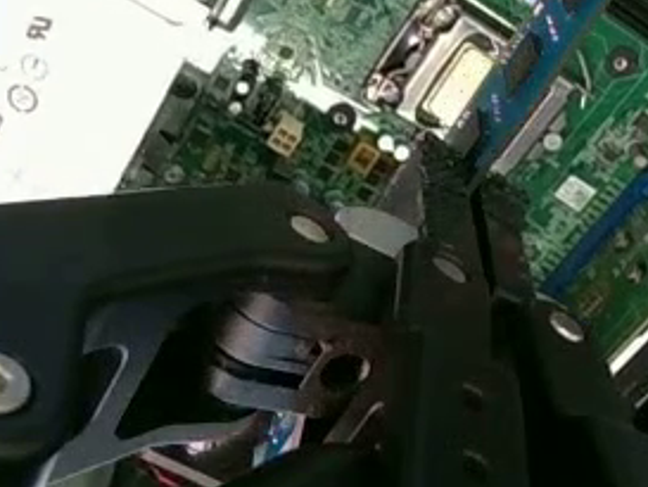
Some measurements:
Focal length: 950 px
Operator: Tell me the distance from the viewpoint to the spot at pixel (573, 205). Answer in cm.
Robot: That's 37.0 centimetres.
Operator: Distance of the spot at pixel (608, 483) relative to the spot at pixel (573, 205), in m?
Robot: It's about 0.292 metres.
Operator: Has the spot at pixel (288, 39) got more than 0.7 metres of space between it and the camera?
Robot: No.
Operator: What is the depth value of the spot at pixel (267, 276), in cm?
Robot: The depth is 10.6 centimetres.
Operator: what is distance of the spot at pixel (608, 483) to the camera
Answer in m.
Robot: 0.089 metres or so.
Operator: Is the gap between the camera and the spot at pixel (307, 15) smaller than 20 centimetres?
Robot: No.
